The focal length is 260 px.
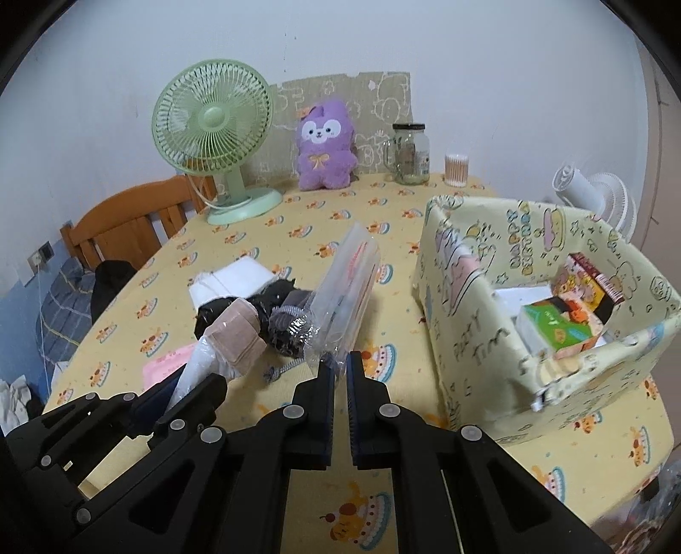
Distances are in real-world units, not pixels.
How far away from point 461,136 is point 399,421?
0.710 meters

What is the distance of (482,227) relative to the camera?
0.181 meters

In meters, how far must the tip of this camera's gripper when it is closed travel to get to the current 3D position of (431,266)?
0.093

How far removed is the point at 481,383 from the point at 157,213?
929mm

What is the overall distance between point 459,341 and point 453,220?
105 millimetres

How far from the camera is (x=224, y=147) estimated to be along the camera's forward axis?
1.177 feet

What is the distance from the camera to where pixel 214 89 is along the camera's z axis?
11.52 inches

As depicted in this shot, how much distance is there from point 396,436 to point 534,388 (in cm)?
4.6

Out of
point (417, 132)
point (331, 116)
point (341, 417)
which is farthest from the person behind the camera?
point (331, 116)

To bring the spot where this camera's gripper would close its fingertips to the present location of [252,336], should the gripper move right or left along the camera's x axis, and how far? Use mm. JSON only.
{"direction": "left", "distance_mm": 53}

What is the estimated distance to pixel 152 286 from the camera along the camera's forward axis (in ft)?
1.067

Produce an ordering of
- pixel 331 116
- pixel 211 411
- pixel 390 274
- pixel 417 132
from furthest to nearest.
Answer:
1. pixel 331 116
2. pixel 417 132
3. pixel 390 274
4. pixel 211 411

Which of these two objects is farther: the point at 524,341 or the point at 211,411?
the point at 524,341

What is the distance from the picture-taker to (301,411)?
7.7 centimetres

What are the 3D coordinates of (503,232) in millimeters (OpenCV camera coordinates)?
(135, -50, 181)

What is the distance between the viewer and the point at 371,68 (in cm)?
45.1

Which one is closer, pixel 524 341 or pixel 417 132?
pixel 524 341

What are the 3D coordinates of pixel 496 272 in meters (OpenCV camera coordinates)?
(0.140, -0.019, 0.202)

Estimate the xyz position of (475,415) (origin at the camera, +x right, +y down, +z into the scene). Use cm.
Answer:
(5.9, 5.3, 9.4)

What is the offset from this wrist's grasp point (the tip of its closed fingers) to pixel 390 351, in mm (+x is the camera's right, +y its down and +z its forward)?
(39, 8, 70)

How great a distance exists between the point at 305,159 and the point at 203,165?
233 mm

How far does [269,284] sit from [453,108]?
2.063 ft

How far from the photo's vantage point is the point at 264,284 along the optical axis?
10.09 inches

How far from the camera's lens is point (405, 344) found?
20.2 cm

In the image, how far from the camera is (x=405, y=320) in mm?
223

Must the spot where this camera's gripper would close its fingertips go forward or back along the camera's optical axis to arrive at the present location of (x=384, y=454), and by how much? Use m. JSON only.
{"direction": "back", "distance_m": 0.065}

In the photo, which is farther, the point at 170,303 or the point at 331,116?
the point at 331,116
